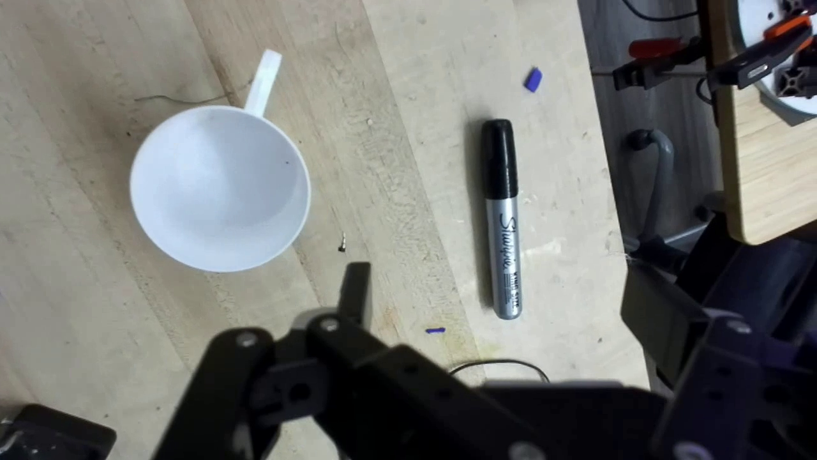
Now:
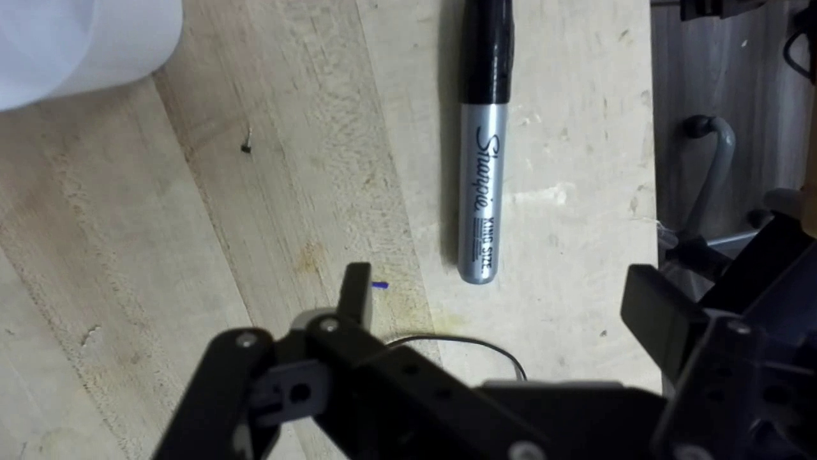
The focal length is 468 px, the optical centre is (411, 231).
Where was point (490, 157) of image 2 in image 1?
[510, 232]
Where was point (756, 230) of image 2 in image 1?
[704, 223]
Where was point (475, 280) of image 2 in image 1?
[508, 317]
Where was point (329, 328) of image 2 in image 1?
on the gripper
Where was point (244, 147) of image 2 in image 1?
[340, 248]
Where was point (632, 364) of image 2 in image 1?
[625, 362]
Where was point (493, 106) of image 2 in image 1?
[508, 199]
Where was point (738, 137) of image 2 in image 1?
[675, 146]
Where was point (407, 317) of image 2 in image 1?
[460, 350]
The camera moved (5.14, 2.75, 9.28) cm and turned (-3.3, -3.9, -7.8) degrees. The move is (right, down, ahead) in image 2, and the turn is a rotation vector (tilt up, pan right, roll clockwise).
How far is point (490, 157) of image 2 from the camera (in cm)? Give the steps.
Same point in image 1: (510, 232)
Lens distortion: small
Corrected for the turn = (510, 232) rotated by (3.3, 3.9, 7.8) degrees = (545, 221)
Disparity in y = 221 - 157 = 64 px
Pixels from centre = 221 - 231 = -10 px
Depth = (focal length * move down - pixels from centre * move ahead) / disparity = (468 * 2.75 - (-10) * 9.28) / 64 = (1287 - (-92.8)) / 64 = 1379.8 / 64 = 21.6 cm
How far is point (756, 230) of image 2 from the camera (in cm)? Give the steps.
Same point in image 1: (704, 223)
Lens distortion: small
Corrected for the turn = (704, 223) rotated by (3.3, 3.9, 7.8) degrees = (751, 239)
Disparity in y = 239 - 230 = 9 px, too small to triangulate
Depth by eye ~ 128.2 cm
